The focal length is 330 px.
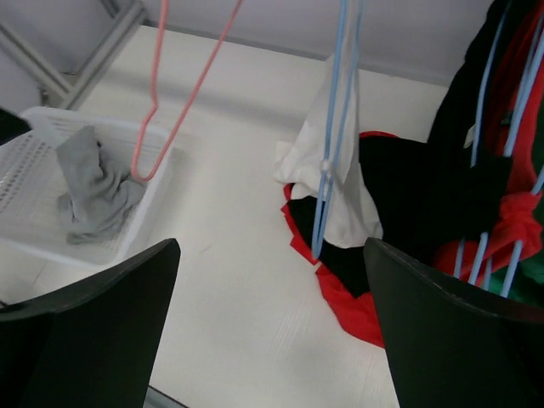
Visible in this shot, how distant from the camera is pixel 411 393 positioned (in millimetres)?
101

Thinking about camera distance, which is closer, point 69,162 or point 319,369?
point 319,369

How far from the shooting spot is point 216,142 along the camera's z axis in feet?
2.230

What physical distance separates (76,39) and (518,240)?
983 mm

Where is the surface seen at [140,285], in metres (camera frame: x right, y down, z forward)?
(-0.043, 0.025, 0.108)

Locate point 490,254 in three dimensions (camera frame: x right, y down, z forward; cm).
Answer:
(14.2, 3.0, 21.6)

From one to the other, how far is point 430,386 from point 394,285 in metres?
0.033

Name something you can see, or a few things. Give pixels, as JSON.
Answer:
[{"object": "empty pink hanger", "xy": [154, 82]}]

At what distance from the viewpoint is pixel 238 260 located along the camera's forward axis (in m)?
0.578

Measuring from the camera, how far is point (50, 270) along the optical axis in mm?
621

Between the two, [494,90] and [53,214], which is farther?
[53,214]

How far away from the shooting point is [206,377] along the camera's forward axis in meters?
0.513

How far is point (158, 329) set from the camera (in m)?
0.125

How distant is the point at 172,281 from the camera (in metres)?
0.145

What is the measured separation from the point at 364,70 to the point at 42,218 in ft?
2.396

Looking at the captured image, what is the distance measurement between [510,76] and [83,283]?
0.380m

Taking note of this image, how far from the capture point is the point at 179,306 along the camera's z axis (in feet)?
1.842

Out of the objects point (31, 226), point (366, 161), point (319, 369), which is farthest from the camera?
point (31, 226)
